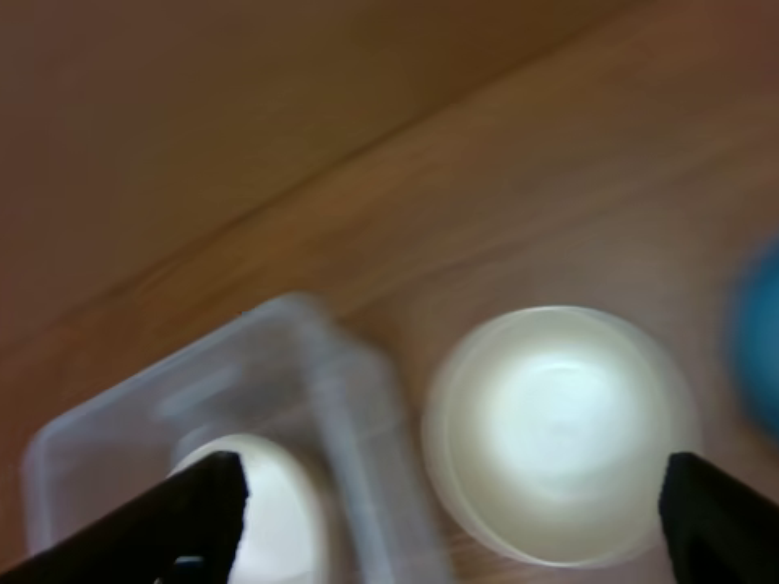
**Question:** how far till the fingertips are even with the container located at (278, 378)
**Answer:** 31.6 cm forward.

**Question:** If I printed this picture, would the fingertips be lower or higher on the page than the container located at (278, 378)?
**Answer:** In the picture, the fingertips appear lower than the container located at (278, 378).

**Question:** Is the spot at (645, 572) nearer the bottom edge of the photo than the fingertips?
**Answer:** Yes.

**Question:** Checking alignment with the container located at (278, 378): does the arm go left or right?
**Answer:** Going by the photo, left.

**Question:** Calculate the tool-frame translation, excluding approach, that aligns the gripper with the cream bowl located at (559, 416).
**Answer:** Move the gripper 8.8 cm right and 19.1 cm down.

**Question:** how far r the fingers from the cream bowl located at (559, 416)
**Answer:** roughly 33.7 cm

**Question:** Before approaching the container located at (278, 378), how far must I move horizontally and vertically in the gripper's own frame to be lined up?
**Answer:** To line the gripper up with the container located at (278, 378) in its own frame, it should move 14.9 cm left and 19.3 cm down.

